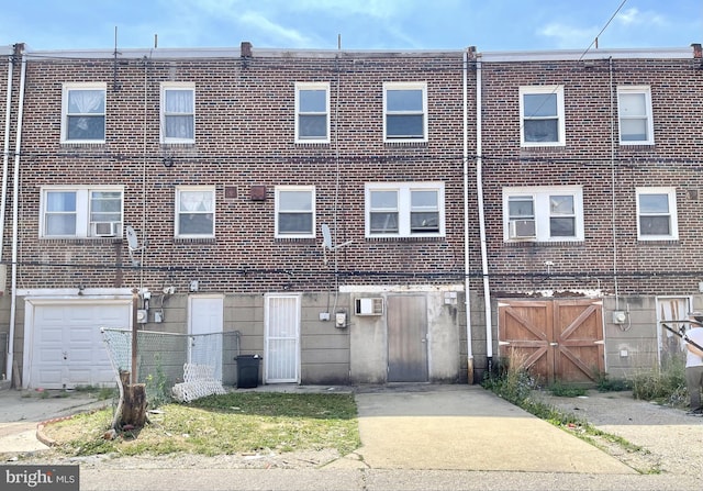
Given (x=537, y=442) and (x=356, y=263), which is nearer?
(x=537, y=442)

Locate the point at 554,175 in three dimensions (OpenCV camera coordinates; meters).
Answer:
(5.06, -1.76, 14.98)

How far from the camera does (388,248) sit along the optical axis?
14742 mm

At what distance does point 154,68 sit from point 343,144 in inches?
203

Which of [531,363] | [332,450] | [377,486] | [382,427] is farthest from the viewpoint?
[531,363]

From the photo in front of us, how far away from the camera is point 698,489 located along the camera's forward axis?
20.1ft

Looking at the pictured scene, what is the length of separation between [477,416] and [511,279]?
17.8 ft

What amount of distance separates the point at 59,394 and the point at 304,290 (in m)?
5.95

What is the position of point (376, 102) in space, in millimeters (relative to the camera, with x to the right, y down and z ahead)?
(626, -3614, 15172)

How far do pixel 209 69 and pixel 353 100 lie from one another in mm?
3718

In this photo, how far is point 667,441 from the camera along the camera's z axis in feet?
26.8

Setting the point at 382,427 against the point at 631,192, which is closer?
the point at 382,427

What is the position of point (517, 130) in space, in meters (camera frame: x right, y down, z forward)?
(4.19, -2.91, 15.11)

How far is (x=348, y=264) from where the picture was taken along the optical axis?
1466cm

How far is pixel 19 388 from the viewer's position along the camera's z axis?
14164 mm

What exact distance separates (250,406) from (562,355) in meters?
7.78

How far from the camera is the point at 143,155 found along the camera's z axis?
48.9 feet

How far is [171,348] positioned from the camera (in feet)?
37.5

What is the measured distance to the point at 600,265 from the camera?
14.7 m

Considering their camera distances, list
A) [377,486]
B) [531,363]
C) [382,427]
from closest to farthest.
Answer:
[377,486] < [382,427] < [531,363]

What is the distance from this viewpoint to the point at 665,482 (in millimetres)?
6344

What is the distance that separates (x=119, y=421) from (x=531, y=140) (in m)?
11.7
